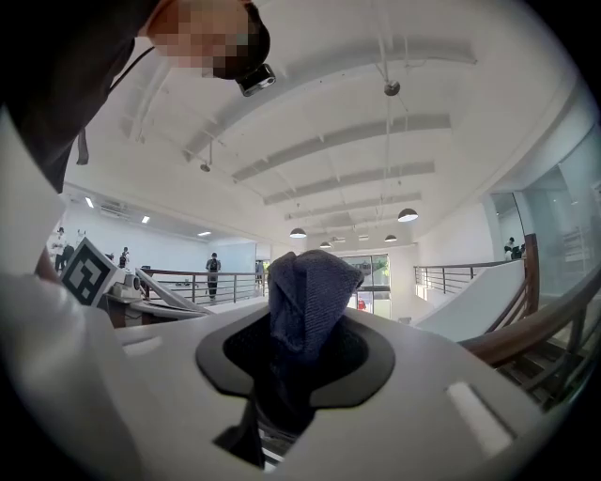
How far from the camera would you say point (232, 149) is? Point (232, 149) sits about 270.5 centimetres away.
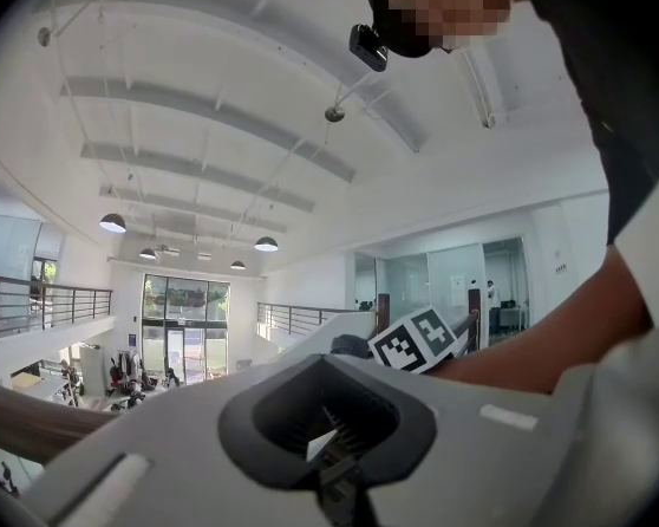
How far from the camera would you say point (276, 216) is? Point (276, 216) sits about 485.5 centimetres away.
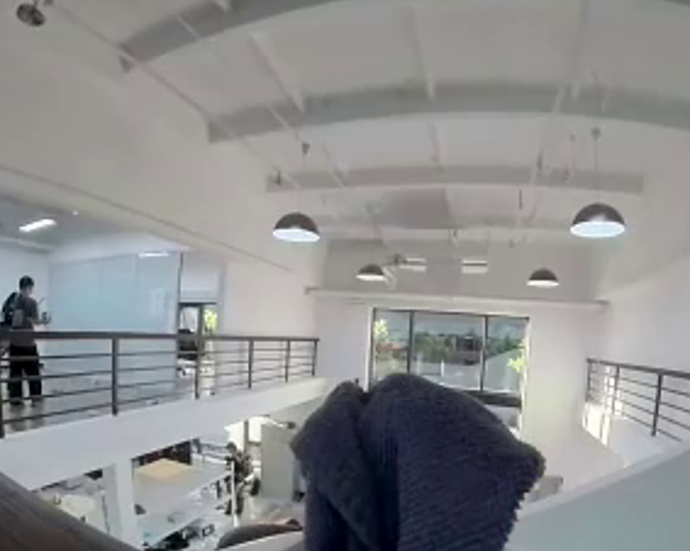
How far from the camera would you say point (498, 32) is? Point (498, 32) sits about 275.8 centimetres away.
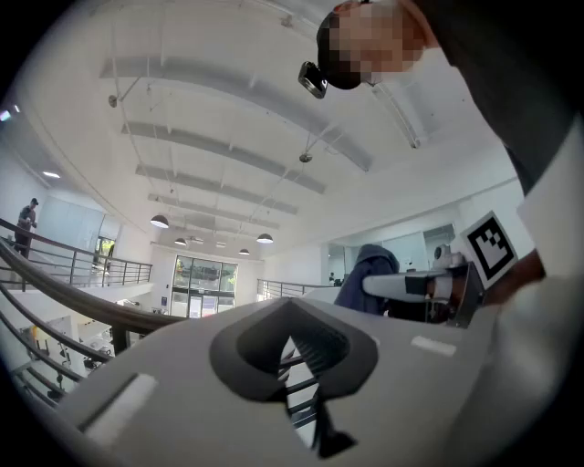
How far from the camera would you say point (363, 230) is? Point (363, 230) sits about 269.4 centimetres away.
